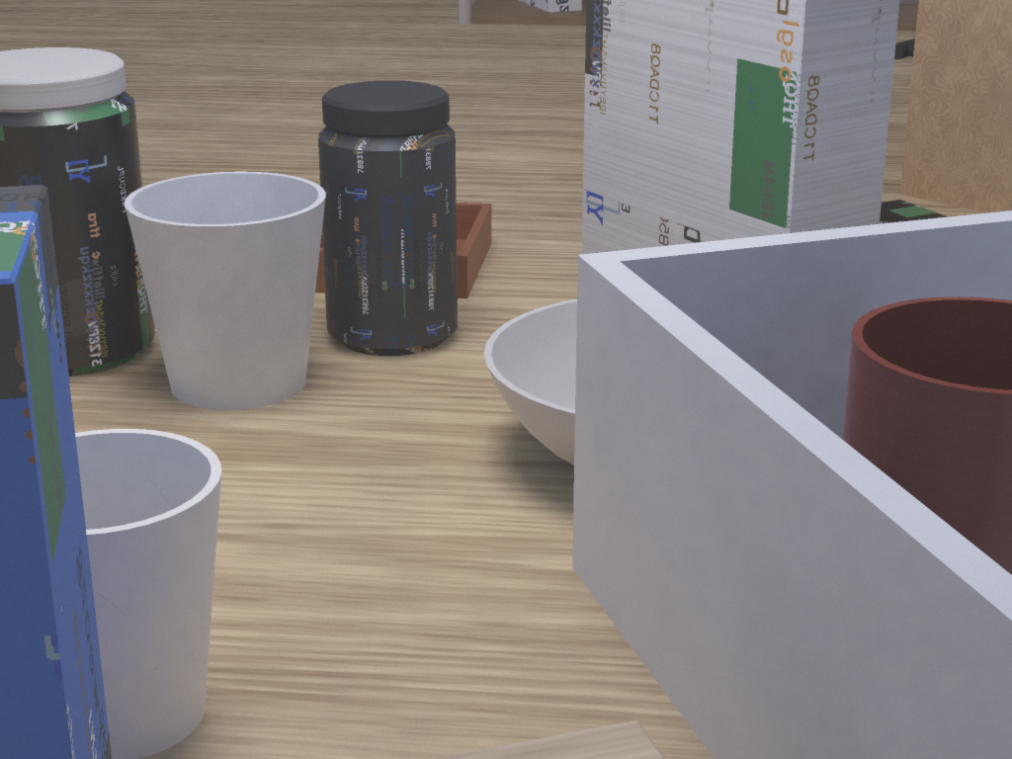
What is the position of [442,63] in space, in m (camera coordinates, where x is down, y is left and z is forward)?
(-0.285, 0.057, 1.447)

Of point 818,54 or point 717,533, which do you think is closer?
point 717,533

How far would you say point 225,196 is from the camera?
75.6cm

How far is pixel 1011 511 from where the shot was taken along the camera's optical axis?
0.455 metres

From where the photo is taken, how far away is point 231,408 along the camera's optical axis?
72.1 cm

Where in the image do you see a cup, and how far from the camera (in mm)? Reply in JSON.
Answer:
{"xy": [230, 282], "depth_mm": 689}

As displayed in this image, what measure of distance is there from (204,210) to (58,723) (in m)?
0.452

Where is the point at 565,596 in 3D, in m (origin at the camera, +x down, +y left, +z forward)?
(0.077, -0.021, 0.568)

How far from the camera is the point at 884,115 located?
748 millimetres

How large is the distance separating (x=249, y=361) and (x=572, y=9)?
1031 mm

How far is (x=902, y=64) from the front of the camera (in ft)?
4.730

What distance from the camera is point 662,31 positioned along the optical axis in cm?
77.7

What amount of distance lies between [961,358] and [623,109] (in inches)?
13.13

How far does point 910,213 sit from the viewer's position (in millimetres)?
964

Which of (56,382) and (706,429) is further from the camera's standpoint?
(706,429)

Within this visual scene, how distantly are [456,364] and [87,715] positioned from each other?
1.383ft

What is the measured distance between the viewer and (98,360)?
755mm

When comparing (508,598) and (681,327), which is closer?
(681,327)
